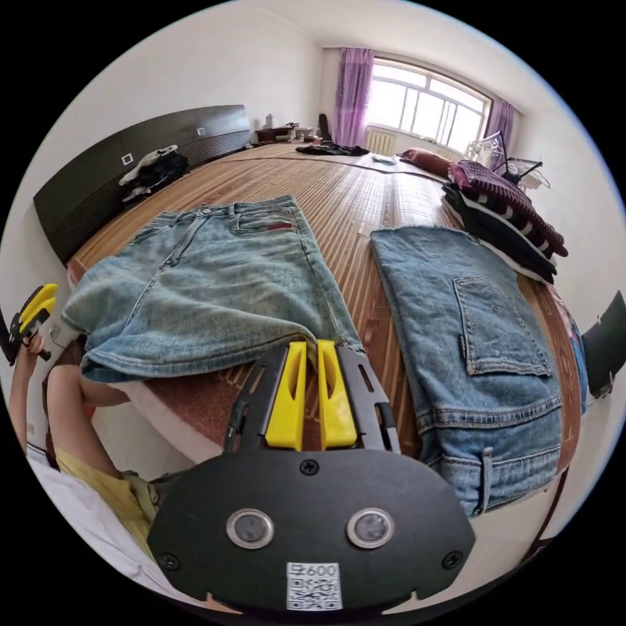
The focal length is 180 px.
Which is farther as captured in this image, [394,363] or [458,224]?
[458,224]

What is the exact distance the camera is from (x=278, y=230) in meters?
0.545

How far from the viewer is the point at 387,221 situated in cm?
64.3

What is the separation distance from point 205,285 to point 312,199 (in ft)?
1.984

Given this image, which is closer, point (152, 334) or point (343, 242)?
point (152, 334)

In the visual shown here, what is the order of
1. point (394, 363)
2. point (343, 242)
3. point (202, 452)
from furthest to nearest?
1. point (343, 242)
2. point (394, 363)
3. point (202, 452)

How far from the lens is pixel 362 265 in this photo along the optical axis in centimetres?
48.9

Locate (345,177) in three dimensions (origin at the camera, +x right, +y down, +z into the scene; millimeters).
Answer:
(234, -905, 945)

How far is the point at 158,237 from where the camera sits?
54.6cm

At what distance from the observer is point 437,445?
0.215 metres

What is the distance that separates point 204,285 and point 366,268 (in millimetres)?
434

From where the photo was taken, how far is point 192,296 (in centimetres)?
40.8

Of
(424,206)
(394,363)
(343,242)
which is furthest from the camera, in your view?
(424,206)

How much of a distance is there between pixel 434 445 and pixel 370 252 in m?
0.510

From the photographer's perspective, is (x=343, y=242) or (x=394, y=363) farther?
(x=343, y=242)

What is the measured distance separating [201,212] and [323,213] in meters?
0.503

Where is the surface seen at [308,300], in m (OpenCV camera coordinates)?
(0.000, -0.043, 0.393)

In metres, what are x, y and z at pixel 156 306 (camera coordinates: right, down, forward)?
(-0.405, -0.040, 0.387)

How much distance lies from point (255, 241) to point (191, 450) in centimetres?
55.1

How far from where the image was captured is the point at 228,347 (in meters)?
0.334

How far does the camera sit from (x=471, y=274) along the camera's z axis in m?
0.417

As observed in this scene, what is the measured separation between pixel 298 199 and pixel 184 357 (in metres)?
0.752

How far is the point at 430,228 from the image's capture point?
0.566 meters
